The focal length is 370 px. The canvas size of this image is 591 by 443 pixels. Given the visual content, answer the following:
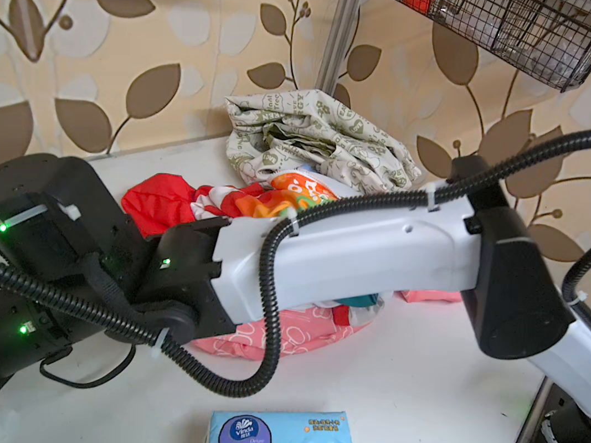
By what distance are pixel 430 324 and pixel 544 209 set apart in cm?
34.0

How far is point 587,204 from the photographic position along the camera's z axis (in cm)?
62.9

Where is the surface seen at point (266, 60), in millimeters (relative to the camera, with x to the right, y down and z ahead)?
(-56, -308, 815)

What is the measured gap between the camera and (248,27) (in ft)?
2.437

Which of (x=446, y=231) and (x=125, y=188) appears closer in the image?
(x=446, y=231)

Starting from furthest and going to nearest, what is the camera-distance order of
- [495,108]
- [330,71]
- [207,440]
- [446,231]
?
[330,71] > [495,108] > [207,440] > [446,231]

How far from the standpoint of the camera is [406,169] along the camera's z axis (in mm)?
716

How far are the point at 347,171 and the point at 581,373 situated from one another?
1.357 ft

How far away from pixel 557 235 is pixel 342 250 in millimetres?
634

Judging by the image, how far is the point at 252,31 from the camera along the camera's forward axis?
2.473 ft

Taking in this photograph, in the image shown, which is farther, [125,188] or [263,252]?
[125,188]

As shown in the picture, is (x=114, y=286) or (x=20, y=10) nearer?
(x=114, y=286)

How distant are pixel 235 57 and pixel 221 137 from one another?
155 millimetres

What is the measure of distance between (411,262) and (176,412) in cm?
28.6

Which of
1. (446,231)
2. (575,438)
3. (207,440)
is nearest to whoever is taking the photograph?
(446,231)

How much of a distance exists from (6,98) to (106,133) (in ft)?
0.451

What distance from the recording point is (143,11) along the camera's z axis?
0.601 meters

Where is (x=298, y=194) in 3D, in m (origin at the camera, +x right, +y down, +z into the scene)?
(0.007, -0.032, 0.523)

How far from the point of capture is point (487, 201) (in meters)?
0.239

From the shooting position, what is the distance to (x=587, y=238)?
63.9 centimetres

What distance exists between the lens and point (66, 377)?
37.6 centimetres

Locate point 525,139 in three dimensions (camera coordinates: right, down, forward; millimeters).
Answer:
(434, -142, 683)

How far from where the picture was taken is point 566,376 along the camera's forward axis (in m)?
0.299
